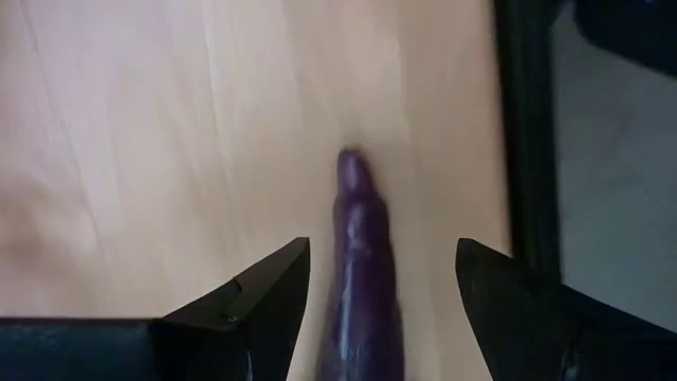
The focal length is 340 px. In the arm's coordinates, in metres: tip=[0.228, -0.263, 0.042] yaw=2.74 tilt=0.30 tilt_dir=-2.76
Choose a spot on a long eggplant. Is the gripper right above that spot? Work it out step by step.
Long eggplant: pixel (362, 254)
Where the gripper would land: (340, 221)
Gap right in the image ≈ 0.010 m
Gap up in the image ≈ -0.015 m
Image right, in the arm's axes = (cos(yaw), sin(yaw)) = (cos(2.74), sin(2.74)) = (-0.920, 0.391)
Image up, in the arm's axes = (-sin(yaw), cos(yaw)) = (-0.391, -0.920)
Move = gap right · image right + gap up · image up = 0.010 · (-0.920, 0.391) + (-0.015) · (-0.391, -0.920) = (-0.003, 0.018) m
Target = tip + move = (0.228, -0.263) + (-0.003, 0.018) = (0.225, -0.245) m
Length of the move = √((-0.003)² + 0.018²) = 0.018 m
Lined up (within 0.02 m)? 0.018 < 0.02, so yes
